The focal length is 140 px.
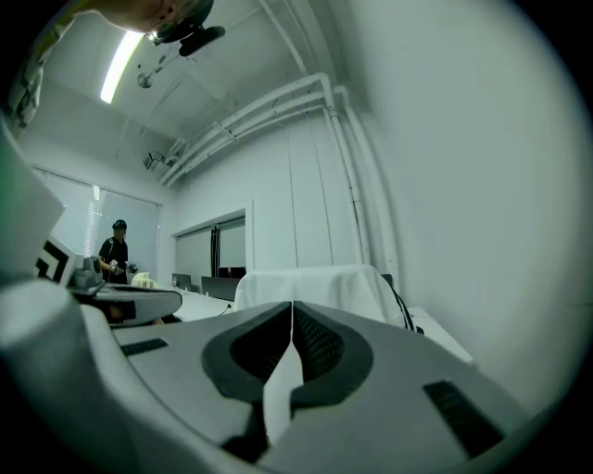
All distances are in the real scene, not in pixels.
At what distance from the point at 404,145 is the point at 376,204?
19.31 inches

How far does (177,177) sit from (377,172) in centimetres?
309.0

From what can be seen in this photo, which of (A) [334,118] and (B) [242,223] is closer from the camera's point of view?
(A) [334,118]

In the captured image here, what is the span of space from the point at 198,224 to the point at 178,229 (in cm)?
80.8

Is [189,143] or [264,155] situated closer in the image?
[264,155]

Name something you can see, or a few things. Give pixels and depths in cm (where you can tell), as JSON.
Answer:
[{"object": "person", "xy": [115, 249]}, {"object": "garment", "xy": [310, 281], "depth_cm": 22.2}]

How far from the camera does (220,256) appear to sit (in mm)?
1806

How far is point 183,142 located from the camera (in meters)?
1.672

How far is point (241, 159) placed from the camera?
168.3 centimetres

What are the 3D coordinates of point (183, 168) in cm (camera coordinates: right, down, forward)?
(-192.3, -114.8, 186.8)

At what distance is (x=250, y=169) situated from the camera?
157.8 centimetres

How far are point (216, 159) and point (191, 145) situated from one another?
53.8 cm

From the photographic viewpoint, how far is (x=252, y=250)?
1374 millimetres

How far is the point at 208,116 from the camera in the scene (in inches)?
64.55

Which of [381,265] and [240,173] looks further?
[240,173]

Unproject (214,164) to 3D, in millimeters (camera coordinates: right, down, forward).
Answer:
(-1343, -1160, 1951)

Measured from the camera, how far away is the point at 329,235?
112.1 centimetres

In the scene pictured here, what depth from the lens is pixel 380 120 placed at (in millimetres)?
982
